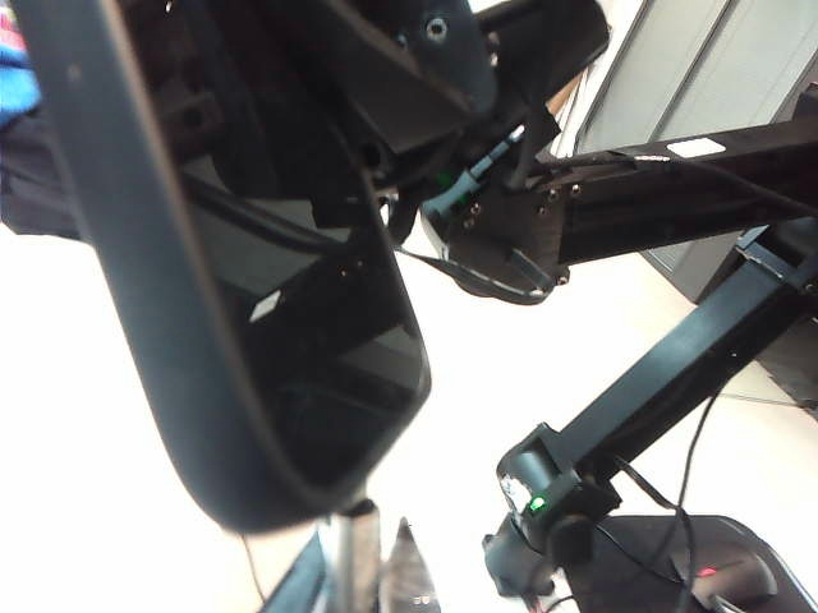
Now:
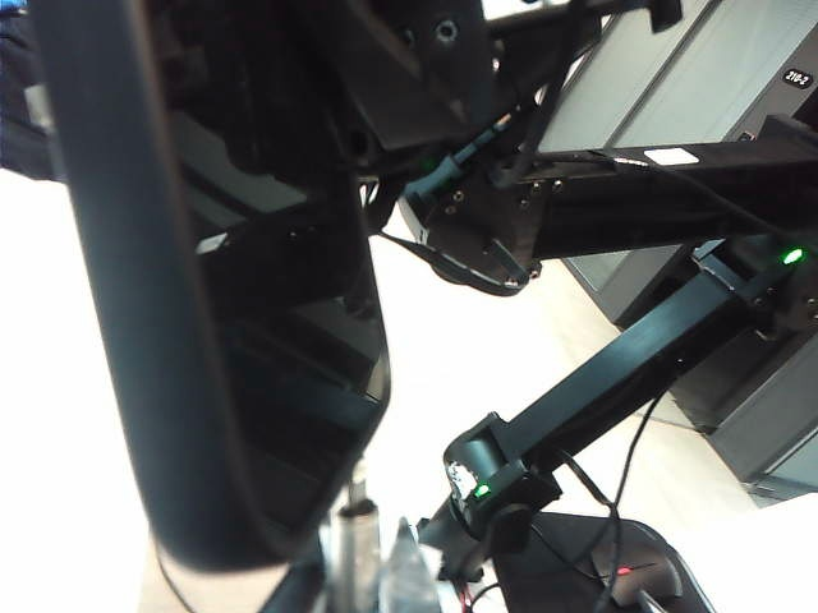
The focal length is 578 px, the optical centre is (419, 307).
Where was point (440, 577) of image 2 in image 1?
[507, 593]
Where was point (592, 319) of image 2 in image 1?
[669, 300]
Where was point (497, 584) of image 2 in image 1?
[571, 595]
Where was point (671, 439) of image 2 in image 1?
[772, 419]
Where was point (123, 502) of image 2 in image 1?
[196, 537]
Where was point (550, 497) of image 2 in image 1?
[609, 506]
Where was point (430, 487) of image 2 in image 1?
[494, 499]
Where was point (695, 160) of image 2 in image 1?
[722, 148]
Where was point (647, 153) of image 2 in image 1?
[670, 147]
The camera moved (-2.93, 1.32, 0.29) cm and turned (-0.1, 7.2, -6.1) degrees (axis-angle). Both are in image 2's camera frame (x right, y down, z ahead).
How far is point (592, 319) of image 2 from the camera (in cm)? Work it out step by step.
Same point in image 1: (669, 300)
Lens distortion: small
Without the rotation = (669, 300) rotated by (0.1, -7.2, 6.1) degrees = (586, 321)
Disparity in x = 586 - 592 = -6 px, too small to triangulate
Depth by eye ≈ 361.2 cm
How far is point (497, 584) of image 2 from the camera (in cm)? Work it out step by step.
Same point in image 1: (571, 595)
Lens distortion: small
Without the rotation = (571, 595) rotated by (0.1, -7.2, 6.1) degrees = (465, 598)
Disparity in x = 465 - 497 = -32 px
Pixels from centre = 465 - 419 = 46 px
Depth = (focal length × move right - pixels from centre × move ahead) / disparity = (578 × (-2.93) - 46 × 0.29) / (-32) = (-1693.54 - 13.34) / (-32) = -1706.88 / (-32) = 53.3 cm
